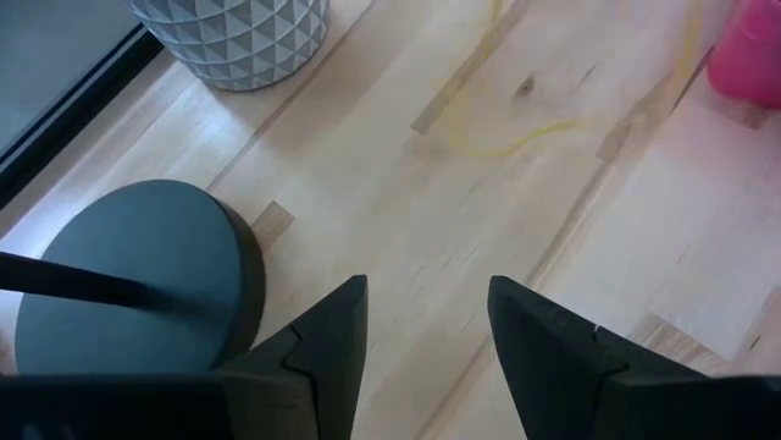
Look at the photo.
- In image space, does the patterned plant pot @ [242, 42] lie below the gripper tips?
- No.
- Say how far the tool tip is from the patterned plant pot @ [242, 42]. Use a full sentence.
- Measured from the fingertips, the patterned plant pot @ [242, 42] is 23.0 centimetres away.
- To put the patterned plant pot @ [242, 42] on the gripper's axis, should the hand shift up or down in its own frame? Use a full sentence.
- To aim directly at the patterned plant pot @ [242, 42], the end effector must shift, in its own frame, up.
